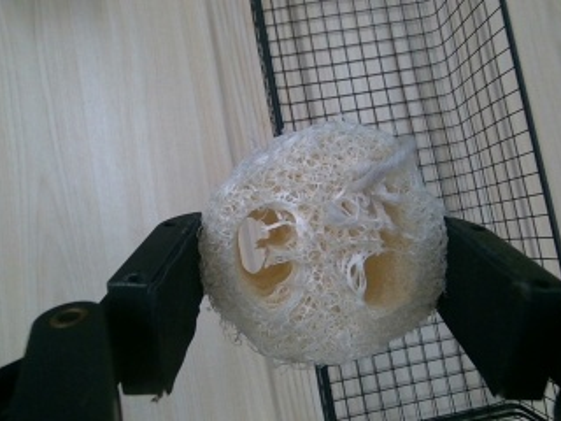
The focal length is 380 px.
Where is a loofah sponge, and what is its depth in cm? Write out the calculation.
Location: (323, 234)
Endpoints: (203, 285), (441, 206)
Size in the image = √((441 − 203)² + (285 − 206)²) = 251 px
Physical size ≈ 5.9 cm
Depth = focal length × physical size / size in the image = 380 × 5.9 / 251 = 8.9 cm
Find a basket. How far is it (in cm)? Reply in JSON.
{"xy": [402, 65], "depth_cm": 30.1}
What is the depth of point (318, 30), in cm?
30.0
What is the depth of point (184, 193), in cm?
28.4
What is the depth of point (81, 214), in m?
0.278
